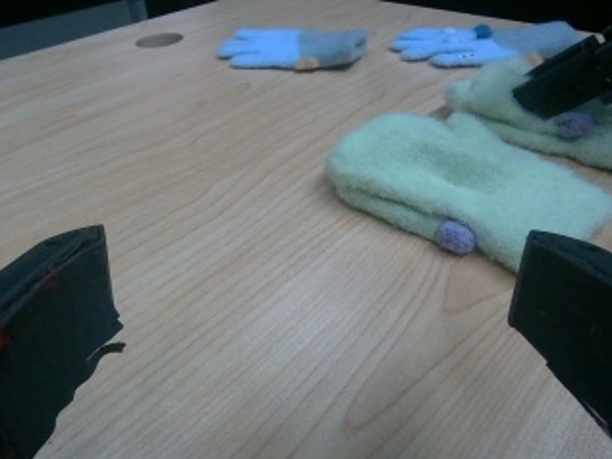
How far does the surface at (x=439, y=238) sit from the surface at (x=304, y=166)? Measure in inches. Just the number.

3.4

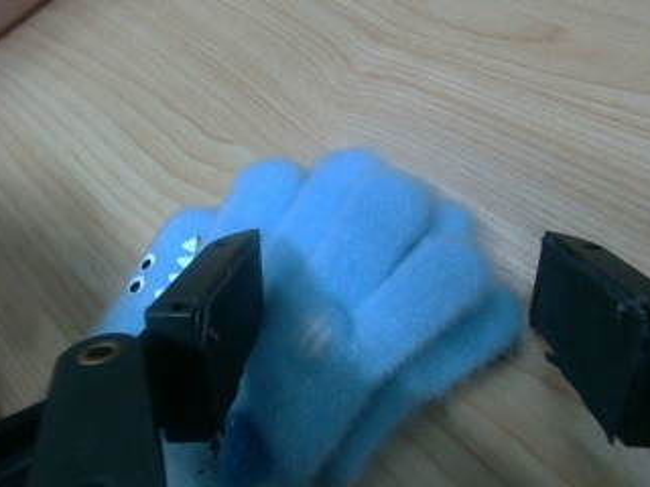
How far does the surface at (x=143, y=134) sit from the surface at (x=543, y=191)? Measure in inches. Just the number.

5.6

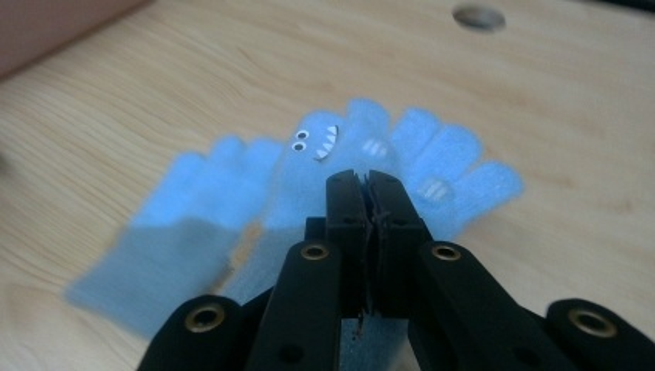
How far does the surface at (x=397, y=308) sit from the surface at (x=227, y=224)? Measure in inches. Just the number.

4.9

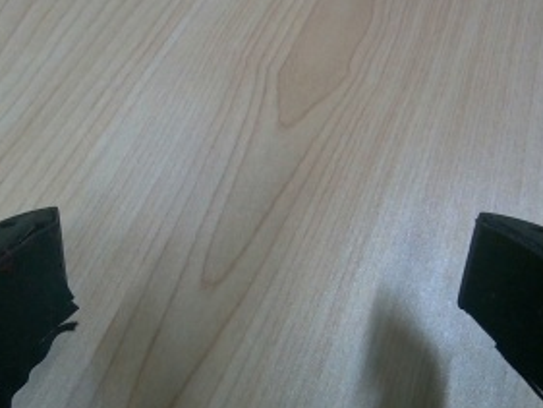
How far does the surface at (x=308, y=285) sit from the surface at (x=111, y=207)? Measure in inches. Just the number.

2.4

